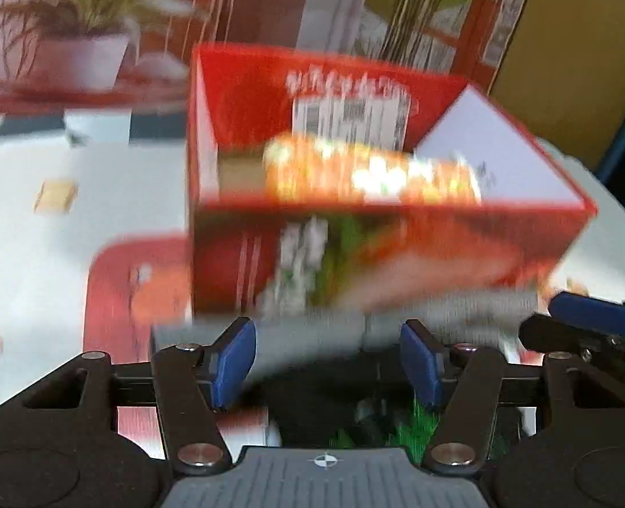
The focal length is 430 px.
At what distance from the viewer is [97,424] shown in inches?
2.66

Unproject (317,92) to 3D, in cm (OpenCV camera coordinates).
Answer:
(0.4, -16.0, 40.6)

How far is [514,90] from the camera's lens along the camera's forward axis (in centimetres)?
71.8

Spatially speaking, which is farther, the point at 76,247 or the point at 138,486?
the point at 76,247

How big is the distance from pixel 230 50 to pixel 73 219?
0.684ft

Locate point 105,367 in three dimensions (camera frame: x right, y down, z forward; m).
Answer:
(-0.050, 0.028, 0.093)

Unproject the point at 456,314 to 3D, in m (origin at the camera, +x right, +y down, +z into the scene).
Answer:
(0.101, 0.044, 0.291)

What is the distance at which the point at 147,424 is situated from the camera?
0.776 ft

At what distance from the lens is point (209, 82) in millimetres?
374

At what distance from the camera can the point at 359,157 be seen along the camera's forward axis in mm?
362

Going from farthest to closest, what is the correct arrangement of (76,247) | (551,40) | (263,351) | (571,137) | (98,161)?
(571,137) → (551,40) → (98,161) → (76,247) → (263,351)

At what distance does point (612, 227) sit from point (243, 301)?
550 mm

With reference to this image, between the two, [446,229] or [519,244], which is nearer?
[446,229]

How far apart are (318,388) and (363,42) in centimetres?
56.1

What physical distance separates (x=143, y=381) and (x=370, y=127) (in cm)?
40.6

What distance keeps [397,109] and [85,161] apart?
1.113 ft

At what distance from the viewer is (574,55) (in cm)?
62.6

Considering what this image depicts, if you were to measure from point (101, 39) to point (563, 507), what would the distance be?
65.7 centimetres

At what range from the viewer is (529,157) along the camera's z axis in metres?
0.35

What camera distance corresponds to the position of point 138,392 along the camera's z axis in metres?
0.09

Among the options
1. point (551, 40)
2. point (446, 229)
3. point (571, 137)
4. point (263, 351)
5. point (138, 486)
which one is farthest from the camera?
point (571, 137)

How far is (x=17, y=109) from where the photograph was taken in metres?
0.53
